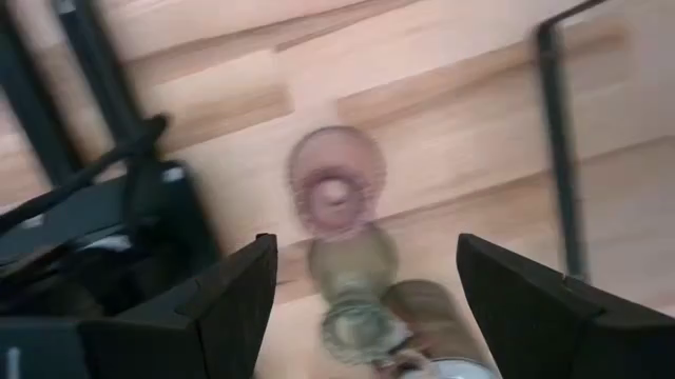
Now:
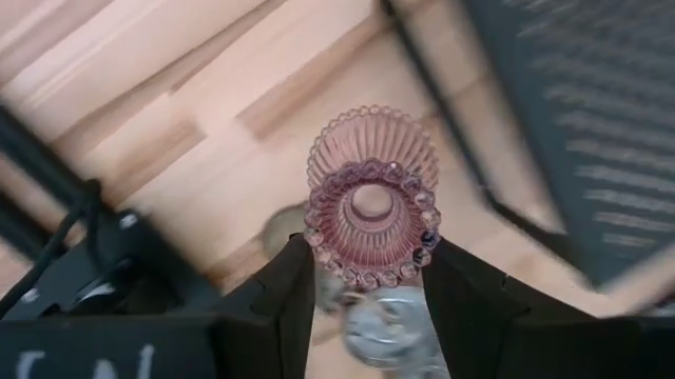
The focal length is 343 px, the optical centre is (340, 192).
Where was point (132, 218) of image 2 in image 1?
[179, 172]
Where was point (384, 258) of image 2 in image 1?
moved
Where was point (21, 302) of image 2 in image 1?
[22, 226]
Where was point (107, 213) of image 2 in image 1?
[152, 157]
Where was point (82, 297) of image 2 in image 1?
[89, 243]
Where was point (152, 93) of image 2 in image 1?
[255, 45]
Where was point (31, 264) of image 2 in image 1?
[49, 187]
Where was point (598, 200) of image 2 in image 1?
out of view
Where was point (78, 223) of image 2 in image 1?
[121, 162]
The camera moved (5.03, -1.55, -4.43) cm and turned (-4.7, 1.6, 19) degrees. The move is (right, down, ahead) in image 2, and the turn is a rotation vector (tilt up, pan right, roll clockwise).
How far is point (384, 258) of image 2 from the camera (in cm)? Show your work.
Match in image 1: it moved, so can't triangulate
Estimated depth ≈ 10.2 cm
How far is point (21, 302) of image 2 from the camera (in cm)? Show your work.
Match in image 1: (22, 226)
Lens distortion: small
Without the rotation = (22, 226) rotated by (4.7, -1.6, -19) degrees = (34, 303)
Disparity in x = 34 - 21 = 13 px
Pixels from centre = 34 - 340 = -306 px
Depth = (focal length * move right - pixels from centre * move ahead) / disparity = (343 * 5.03 - (-306) * (-4.43)) / 13 = (1725.29 - 1355.58) / 13 = 369.71 / 13 = 28.4 cm
